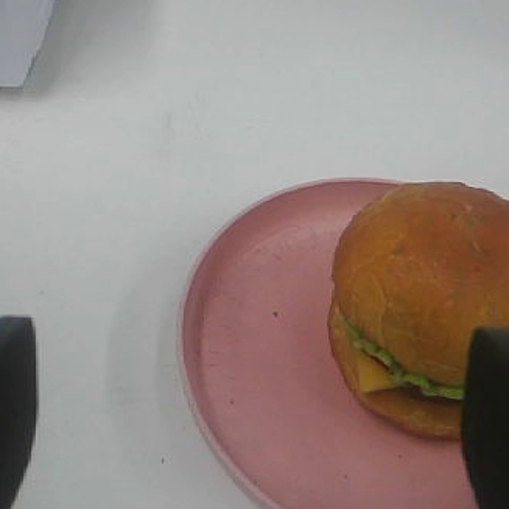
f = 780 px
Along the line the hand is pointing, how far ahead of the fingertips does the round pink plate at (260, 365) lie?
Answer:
0.225m
